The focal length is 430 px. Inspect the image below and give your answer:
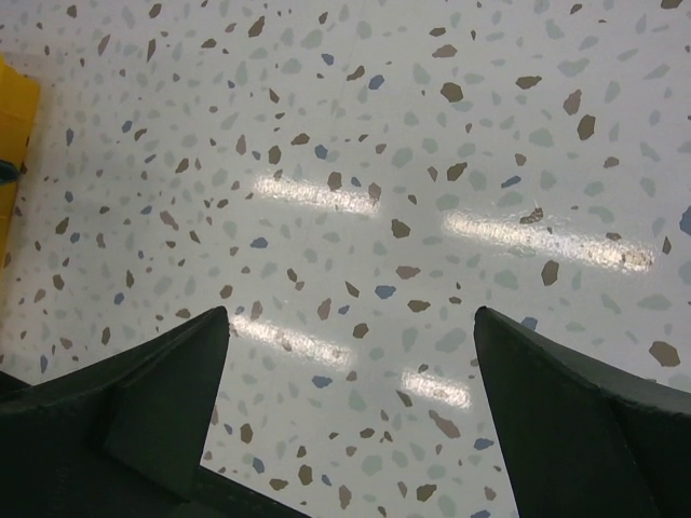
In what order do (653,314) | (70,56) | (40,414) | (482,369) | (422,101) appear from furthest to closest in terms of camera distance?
(70,56) → (422,101) → (653,314) → (482,369) → (40,414)

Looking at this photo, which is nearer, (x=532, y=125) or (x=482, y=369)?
(x=482, y=369)

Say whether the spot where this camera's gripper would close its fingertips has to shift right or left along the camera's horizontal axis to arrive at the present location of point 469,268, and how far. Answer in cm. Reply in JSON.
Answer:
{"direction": "right", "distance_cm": 9.8}

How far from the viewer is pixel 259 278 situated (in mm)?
418

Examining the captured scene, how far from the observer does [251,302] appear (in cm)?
41.9

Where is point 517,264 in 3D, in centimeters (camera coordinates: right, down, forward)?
(13.3, -0.1, 34.5)

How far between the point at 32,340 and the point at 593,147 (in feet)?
2.077

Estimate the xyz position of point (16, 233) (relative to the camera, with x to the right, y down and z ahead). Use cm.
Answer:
(-42.5, -4.0, 52.8)

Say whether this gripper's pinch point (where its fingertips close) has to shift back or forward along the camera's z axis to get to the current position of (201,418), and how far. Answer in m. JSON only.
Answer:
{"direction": "back", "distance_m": 0.027}

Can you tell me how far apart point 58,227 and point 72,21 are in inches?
10.03

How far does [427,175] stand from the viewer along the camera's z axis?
372mm

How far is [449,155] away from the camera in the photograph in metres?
0.367

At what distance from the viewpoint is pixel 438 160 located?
37.0cm

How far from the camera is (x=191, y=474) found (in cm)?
11.6

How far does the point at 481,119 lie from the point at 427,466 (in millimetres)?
299

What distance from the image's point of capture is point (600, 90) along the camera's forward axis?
13.09 inches

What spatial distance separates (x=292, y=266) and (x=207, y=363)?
0.282m

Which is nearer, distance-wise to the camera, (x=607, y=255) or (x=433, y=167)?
(x=607, y=255)

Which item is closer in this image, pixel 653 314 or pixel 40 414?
pixel 40 414

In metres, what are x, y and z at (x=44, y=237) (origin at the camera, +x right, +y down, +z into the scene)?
(-0.377, -0.034, 0.512)

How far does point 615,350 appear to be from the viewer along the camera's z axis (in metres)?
0.321

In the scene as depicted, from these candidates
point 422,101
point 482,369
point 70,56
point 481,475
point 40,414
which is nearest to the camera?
point 40,414

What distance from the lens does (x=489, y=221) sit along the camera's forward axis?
1.162 ft

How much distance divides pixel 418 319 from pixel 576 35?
10.49 inches

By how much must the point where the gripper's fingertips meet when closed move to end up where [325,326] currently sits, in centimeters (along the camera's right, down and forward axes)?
(-2.5, 3.8, 24.5)

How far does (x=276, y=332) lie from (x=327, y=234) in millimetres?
107

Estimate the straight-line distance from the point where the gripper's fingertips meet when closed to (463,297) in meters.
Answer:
0.228
